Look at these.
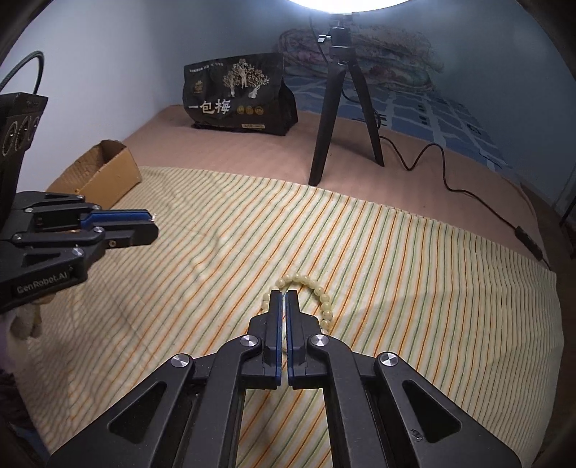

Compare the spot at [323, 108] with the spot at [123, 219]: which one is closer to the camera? The spot at [123, 219].
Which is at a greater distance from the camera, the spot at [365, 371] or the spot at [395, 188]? The spot at [395, 188].
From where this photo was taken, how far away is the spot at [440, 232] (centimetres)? 20.0 cm.
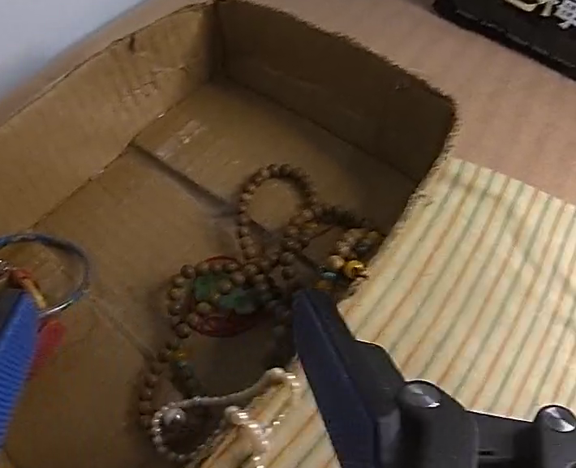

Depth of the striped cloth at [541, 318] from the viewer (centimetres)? 22.5 cm.
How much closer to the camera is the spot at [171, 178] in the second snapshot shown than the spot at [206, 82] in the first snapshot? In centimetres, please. 7.0 cm.
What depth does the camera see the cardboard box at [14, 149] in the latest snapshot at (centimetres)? 21.8 cm.
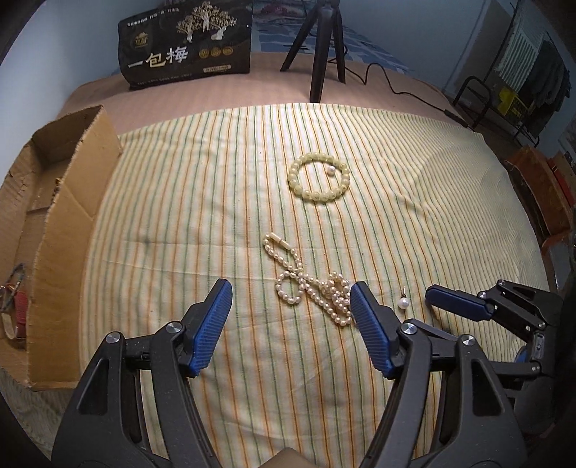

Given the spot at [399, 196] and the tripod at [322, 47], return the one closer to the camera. The spot at [399, 196].
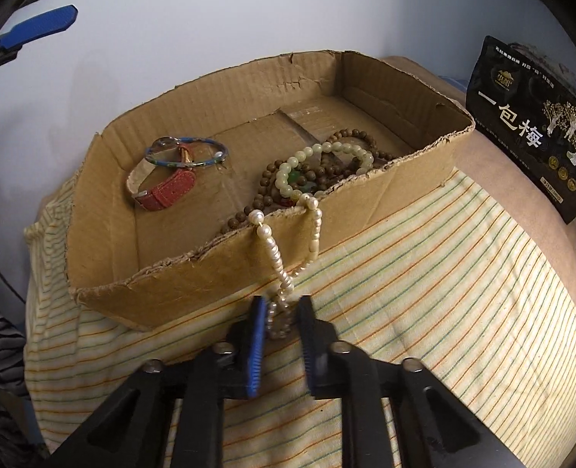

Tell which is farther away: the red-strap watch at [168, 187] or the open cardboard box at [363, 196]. The red-strap watch.
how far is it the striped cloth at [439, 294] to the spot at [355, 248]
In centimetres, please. 6.0 cm.
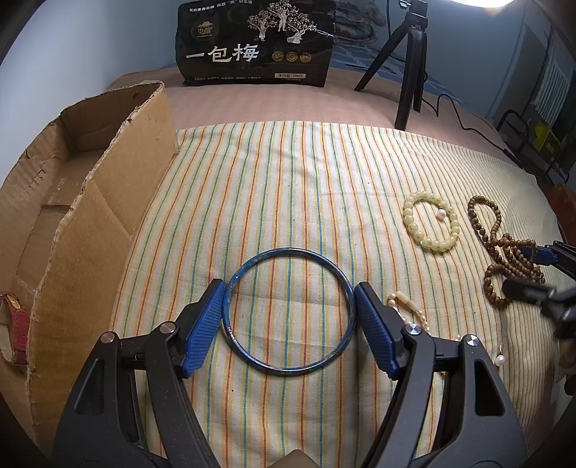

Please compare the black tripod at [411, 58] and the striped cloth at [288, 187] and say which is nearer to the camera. The striped cloth.
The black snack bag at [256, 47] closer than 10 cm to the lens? No.
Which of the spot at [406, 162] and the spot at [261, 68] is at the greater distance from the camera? The spot at [261, 68].
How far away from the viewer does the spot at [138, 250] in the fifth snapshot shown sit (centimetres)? 11.5 cm.
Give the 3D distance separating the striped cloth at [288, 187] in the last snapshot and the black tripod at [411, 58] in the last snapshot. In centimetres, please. 24.4 cm.
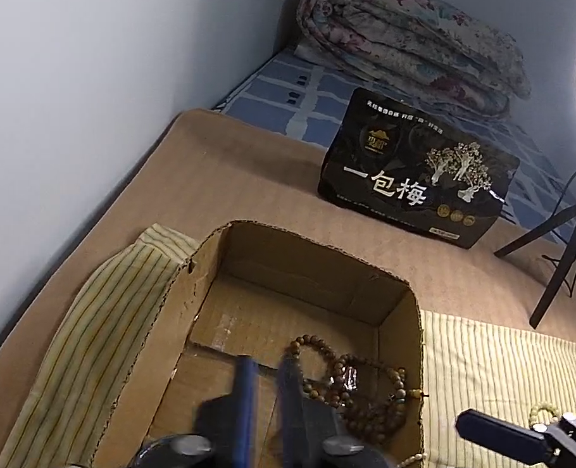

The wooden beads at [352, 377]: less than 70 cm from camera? Yes.
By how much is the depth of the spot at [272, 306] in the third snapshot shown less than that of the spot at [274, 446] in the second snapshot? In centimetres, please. 5.5 cm.
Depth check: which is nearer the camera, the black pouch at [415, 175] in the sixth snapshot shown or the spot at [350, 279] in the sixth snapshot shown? The spot at [350, 279] in the sixth snapshot shown.
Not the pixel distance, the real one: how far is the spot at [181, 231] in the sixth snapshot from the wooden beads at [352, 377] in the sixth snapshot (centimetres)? 21.0 cm.
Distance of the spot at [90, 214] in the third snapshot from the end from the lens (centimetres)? 10.7 cm.
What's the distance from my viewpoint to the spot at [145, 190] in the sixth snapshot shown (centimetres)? 40.2 cm.
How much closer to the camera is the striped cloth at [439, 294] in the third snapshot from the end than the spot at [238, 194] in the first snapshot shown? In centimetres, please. 13.6 cm.
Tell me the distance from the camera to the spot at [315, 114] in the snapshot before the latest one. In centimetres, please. 22.8 cm.
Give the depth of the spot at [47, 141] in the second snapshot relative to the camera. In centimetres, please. 23.2 cm.
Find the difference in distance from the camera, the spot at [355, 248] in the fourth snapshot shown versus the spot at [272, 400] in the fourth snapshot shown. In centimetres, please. 4.3 cm.
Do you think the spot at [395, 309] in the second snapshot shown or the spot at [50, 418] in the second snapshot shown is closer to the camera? The spot at [50, 418] in the second snapshot shown.
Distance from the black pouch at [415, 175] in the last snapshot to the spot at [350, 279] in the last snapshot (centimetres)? 20.6 cm.
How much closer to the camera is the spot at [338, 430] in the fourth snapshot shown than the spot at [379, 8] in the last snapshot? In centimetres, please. 83.9 cm.
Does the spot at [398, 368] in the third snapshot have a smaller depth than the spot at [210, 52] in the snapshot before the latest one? Yes.
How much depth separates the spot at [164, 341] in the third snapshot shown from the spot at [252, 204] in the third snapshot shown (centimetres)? 11.2 cm.
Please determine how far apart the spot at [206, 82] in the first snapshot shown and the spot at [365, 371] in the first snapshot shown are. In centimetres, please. 46.9 cm.
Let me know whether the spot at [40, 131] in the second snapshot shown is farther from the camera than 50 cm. No.
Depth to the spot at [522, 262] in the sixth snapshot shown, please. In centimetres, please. 52.8 cm.
